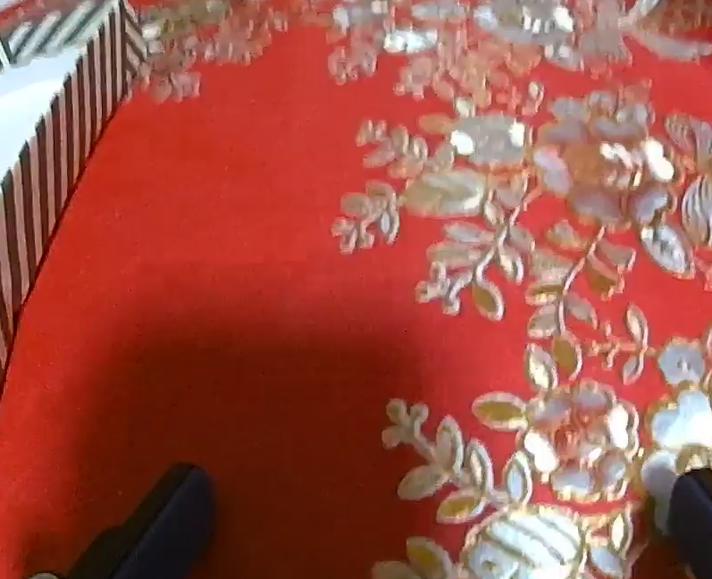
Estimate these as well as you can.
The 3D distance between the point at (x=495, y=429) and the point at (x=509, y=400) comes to 0.3 inches.
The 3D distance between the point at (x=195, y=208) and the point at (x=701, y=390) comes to 6.2 inches.
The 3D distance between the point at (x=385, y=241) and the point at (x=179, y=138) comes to 3.9 inches.
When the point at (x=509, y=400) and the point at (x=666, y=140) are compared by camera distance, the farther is the point at (x=666, y=140).
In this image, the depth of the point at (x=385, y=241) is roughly 6.0 inches.
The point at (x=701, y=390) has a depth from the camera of 4.5 inches.
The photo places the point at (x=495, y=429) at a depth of 4.6 inches.
